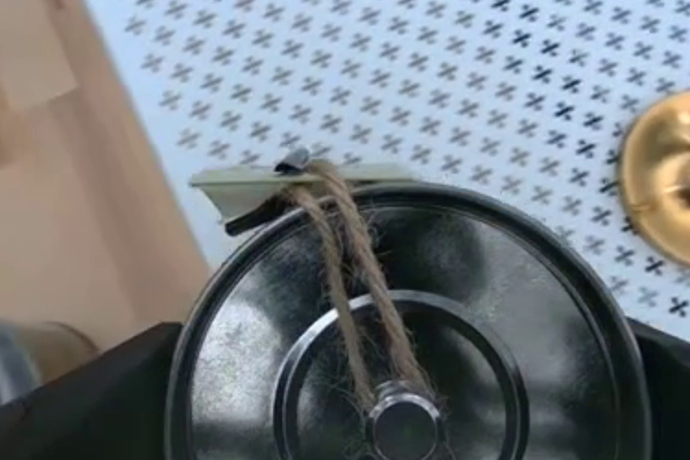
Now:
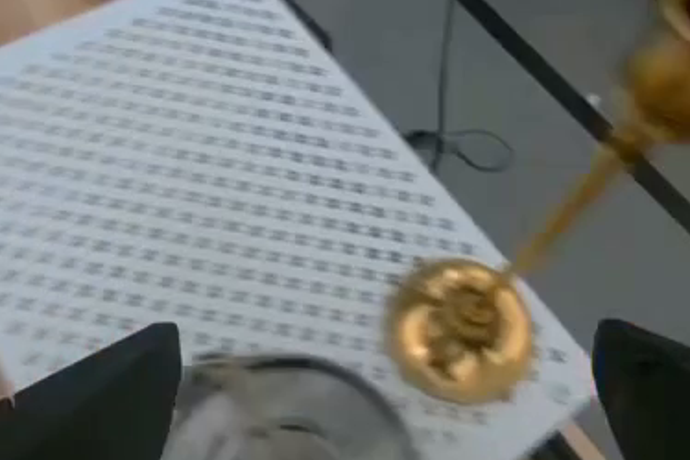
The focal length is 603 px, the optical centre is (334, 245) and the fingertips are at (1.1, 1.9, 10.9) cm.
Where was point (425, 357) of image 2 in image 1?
[661, 207]
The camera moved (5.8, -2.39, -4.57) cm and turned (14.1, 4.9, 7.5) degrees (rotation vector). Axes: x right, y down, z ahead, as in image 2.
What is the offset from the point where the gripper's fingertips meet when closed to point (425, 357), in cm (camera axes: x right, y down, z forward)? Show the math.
In image 1: (661, 207)
Lens distortion: small
Corrected for the turn = (661, 207) rotated by (-14.1, -4.9, -7.5) degrees = (601, 317)
Disparity in x = 601 - 425 = 176 px
Pixels from centre = 601 - 334 = 267 px
Depth = (focal length * move right - pixels from centre * move ahead) / disparity = (603 * 5.8 - 267 * (-4.57)) / 176 = (3497.4 - (-1220.19)) / 176 = 4717.59 / 176 = 26.8 cm
Right of the camera = (x - centre x) * depth / focal length = (425 - 334) * 26.8 / 603 = 4.0 cm
Down from the camera = (y - centre y) * depth / focal length = (357 - 245) * 26.8 / 603 = 5.0 cm
Offset = (right, down, depth) - fingertips = (4.0, 5.0, 26.8) - (1.1, 1.9, 10.9) = (2.9, 3.1, 15.9) cm
If I closed now, would that point be between the fingertips? no
